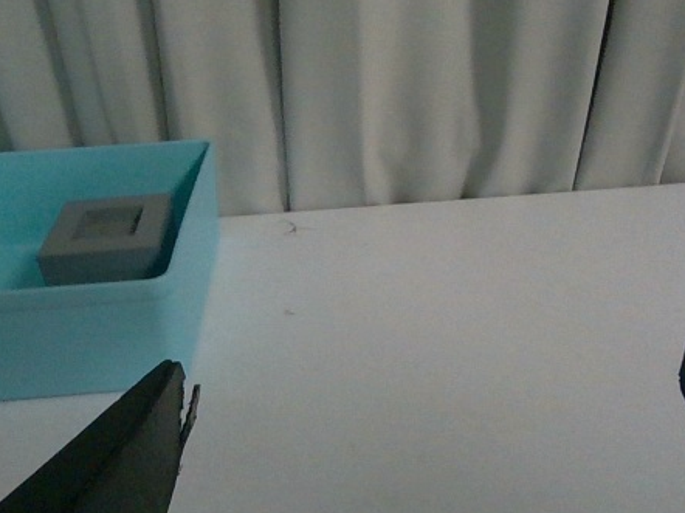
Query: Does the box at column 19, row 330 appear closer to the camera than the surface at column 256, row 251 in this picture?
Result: Yep.
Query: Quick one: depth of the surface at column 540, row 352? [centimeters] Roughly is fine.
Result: It's about 49 cm away.
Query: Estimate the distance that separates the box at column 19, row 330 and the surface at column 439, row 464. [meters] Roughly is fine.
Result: About 0.30 m apart.
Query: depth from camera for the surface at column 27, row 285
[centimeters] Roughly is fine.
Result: Its depth is about 59 cm.
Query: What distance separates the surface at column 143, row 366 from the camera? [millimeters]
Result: The camera is 455 mm from the surface at column 143, row 366.
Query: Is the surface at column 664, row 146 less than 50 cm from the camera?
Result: Nope.
